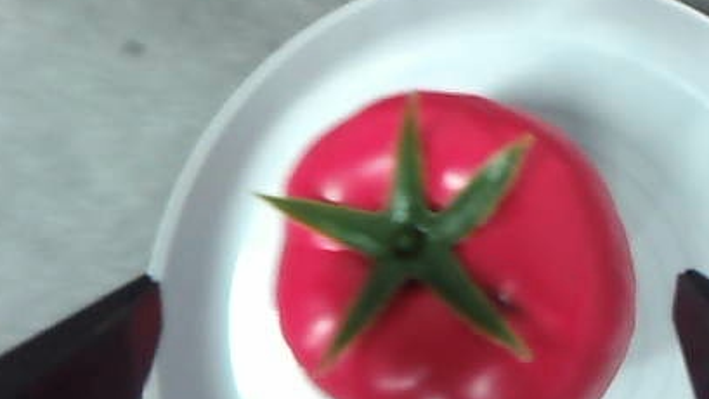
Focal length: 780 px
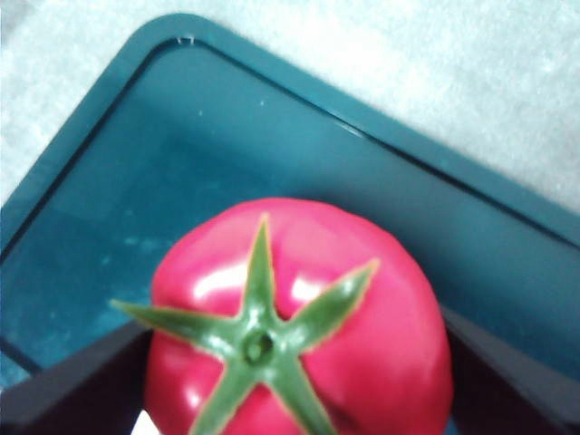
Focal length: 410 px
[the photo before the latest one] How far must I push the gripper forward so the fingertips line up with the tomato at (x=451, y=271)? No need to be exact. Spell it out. one inch
